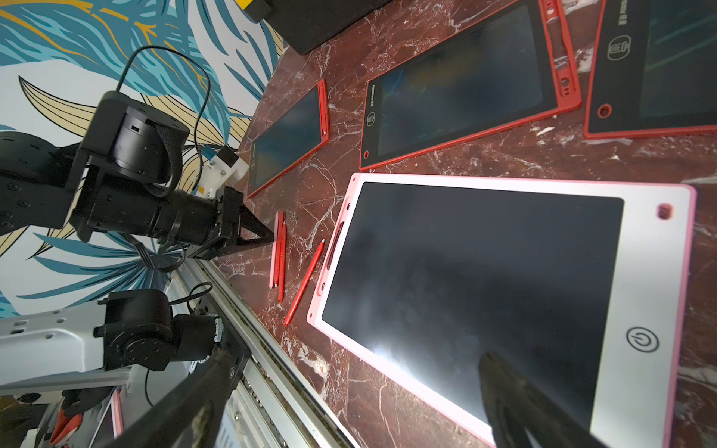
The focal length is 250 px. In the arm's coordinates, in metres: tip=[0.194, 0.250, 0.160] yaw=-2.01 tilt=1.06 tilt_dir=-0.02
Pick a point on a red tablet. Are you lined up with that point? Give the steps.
Red tablet: at (496, 78)
Spot straight below the gripper: (462, 359)
Offset right in the image ≈ 0.081 m
Offset up in the image ≈ 0.238 m
Image right, in the arm's axes = (cos(yaw), sin(yaw)) = (cos(-2.01), sin(-2.01)) = (-0.425, -0.905)
Image up, in the arm's axes = (-sin(yaw), cos(yaw)) = (0.905, -0.425)
Move = offset right * image right + offset up * image up = 0.081 * (-0.425, -0.905) + 0.238 * (0.905, -0.425) = (0.181, -0.174) m
Goal = tip + move = (0.194, 0.250) + (0.181, -0.174) = (0.375, 0.076) m
Length of the move = sqrt(0.181^2 + (-0.174)^2) = 0.251 m
Lined up (within 0.02 m)? 0.251 >= 0.02, so no
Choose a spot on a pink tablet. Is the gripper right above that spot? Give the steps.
Pink tablet: at (539, 271)
Spot straight below the gripper: (462, 359)
Offset right in the image ≈ 0.066 m
Offset up in the image ≈ 0.055 m
Image right, in the arm's axes = (cos(yaw), sin(yaw)) = (cos(-2.01), sin(-2.01)) = (-0.425, -0.905)
Image up, in the arm's axes = (-sin(yaw), cos(yaw)) = (0.905, -0.425)
Move = offset right * image right + offset up * image up = 0.066 * (-0.425, -0.905) + 0.055 * (0.905, -0.425) = (0.022, -0.083) m
Goal = tip + move = (0.194, 0.250) + (0.022, -0.083) = (0.216, 0.167) m
Length of the move = sqrt(0.022^2 + (-0.083)^2) = 0.086 m
Lined up (within 0.02 m)? 0.086 >= 0.02, so no
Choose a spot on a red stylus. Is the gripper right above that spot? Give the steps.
Red stylus: at (317, 255)
Spot straight below the gripper: (462, 359)
Offset right in the image ≈ -0.165 m
Offset up in the image ≈ 0.113 m
Image right, in the arm's axes = (cos(yaw), sin(yaw)) = (cos(-2.01), sin(-2.01)) = (-0.425, -0.905)
Image up, in the arm's axes = (-sin(yaw), cos(yaw)) = (0.905, -0.425)
Move = offset right * image right + offset up * image up = -0.165 * (-0.425, -0.905) + 0.113 * (0.905, -0.425) = (0.172, 0.101) m
Goal = tip + move = (0.194, 0.250) + (0.172, 0.101) = (0.366, 0.351) m
Length of the move = sqrt(0.172^2 + 0.101^2) = 0.199 m
Lined up (within 0.02 m)? 0.199 >= 0.02, so no
